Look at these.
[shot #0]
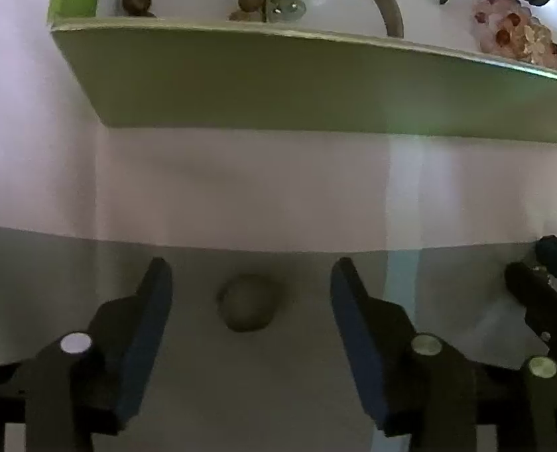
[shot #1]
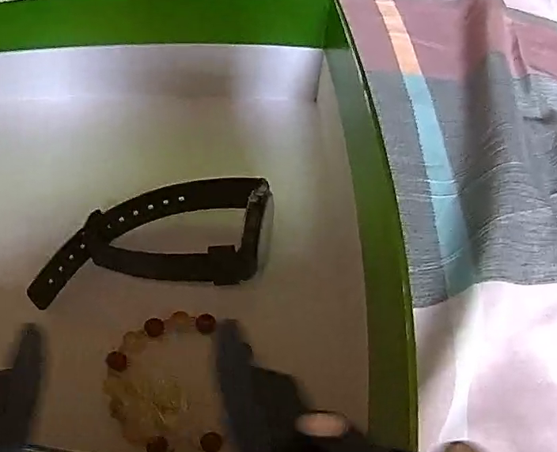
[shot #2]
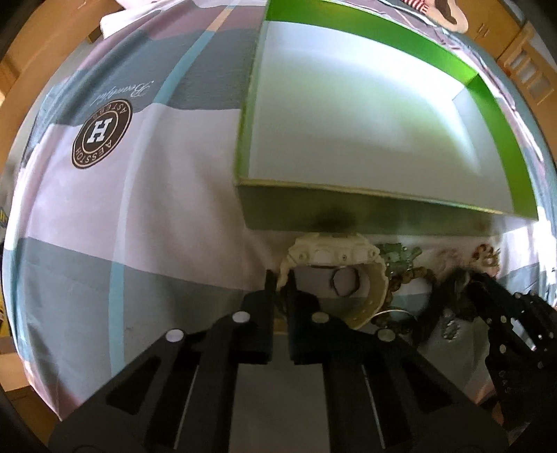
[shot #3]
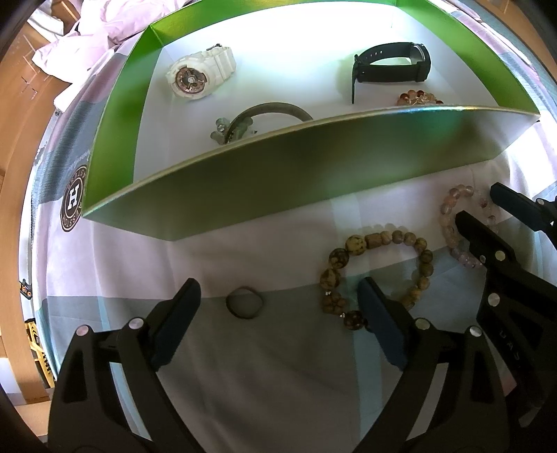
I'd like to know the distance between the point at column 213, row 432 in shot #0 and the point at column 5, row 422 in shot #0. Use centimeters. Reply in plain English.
roughly 8.2 cm
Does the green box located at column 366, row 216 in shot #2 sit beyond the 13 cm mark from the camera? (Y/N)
N
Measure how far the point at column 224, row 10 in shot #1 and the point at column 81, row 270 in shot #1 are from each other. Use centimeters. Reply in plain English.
I get 14.0 cm.
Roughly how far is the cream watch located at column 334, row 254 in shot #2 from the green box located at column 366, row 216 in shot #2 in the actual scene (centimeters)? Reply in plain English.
About 2.4 cm, straight-line.
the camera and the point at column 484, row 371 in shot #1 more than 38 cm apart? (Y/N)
N
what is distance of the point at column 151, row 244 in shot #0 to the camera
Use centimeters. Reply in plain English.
Looks like 13.1 cm.
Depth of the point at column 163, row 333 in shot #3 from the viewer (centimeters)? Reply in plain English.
6.7 cm, roughly.
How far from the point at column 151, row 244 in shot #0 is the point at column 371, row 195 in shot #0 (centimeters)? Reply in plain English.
My estimate is 8.2 cm.
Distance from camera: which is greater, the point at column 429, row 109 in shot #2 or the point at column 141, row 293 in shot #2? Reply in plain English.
The point at column 429, row 109 in shot #2.
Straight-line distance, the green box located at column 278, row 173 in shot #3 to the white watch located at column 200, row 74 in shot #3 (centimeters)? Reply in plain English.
Somewhere around 12.6 cm.
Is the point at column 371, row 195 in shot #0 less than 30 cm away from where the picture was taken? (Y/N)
Y
